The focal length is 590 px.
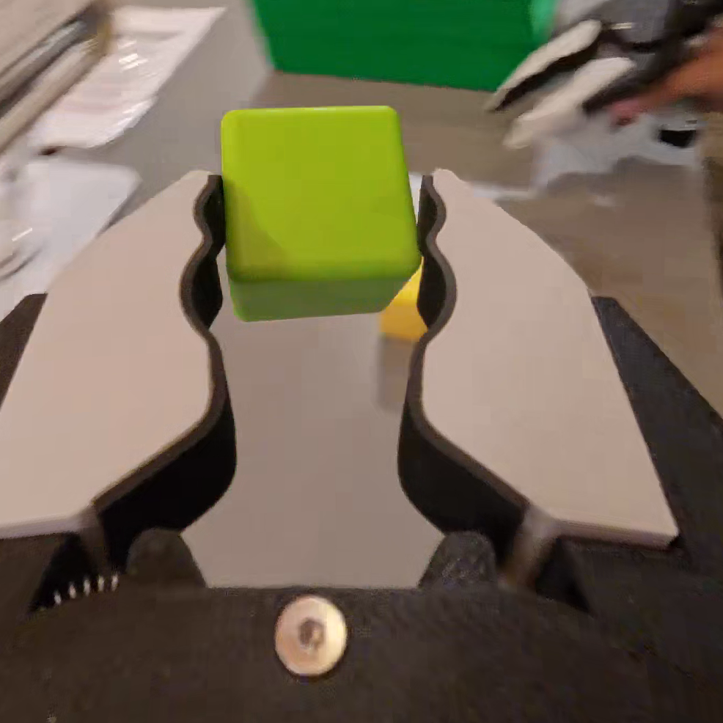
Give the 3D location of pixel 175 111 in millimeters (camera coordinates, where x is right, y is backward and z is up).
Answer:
(-195, -563, 265)

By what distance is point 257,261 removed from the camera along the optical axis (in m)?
0.120

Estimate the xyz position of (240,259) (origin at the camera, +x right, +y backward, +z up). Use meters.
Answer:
(-0.025, -0.119, 0.022)

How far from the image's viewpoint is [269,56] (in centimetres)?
56.9

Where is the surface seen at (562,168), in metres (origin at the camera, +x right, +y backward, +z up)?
(0.164, -0.475, 0.165)

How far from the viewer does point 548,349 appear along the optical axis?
0.087 metres

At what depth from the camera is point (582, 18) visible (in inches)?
16.16

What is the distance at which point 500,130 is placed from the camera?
505mm

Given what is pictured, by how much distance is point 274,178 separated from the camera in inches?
4.83

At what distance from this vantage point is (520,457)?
0.075 meters

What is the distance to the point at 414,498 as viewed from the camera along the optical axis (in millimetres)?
83

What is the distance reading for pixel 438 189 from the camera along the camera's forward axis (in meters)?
0.117
